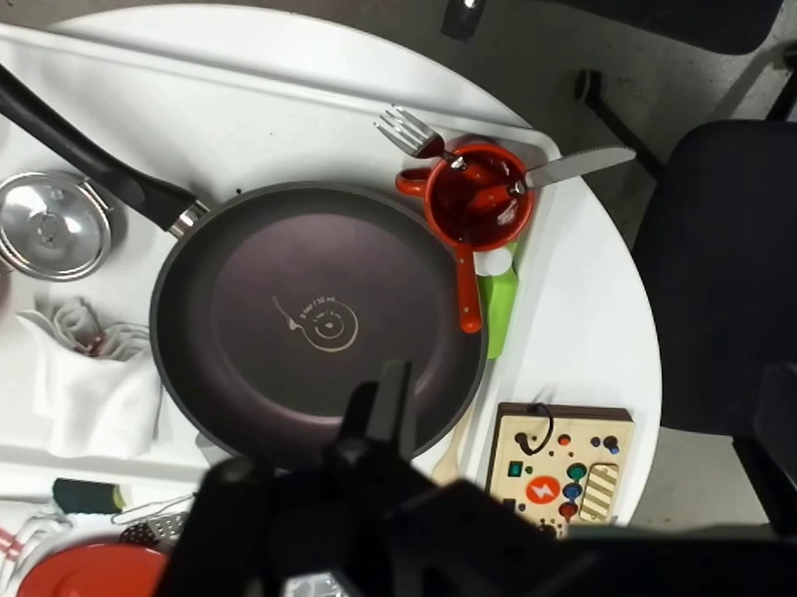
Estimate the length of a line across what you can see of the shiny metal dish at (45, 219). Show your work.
Actual size ≈ 9.7 cm
Edge pixels: (48, 172), (48, 280)
Apparent size = 280 - 172 = 108 px
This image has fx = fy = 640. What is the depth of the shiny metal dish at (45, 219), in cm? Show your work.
Depth = focal length × actual size / apparent size = 640 × 9.7 / 108 = 57.5 cm
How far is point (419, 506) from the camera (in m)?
0.094
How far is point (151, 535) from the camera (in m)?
0.727
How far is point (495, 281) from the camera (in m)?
0.581
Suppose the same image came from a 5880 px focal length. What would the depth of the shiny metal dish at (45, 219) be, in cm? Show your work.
Depth = focal length × actual size / apparent size = 5880 × 9.7 / 108 = 528.1 cm
